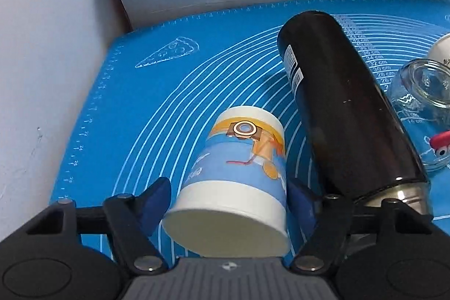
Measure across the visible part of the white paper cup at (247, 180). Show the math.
Real size ≈ 5.0 cm
Endpoints: (183, 184), (285, 179)
Size in the image = √((285 - 183)² + (184 - 179)²) = 102 px
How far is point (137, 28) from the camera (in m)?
0.445
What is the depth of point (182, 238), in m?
0.121
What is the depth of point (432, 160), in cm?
15.8
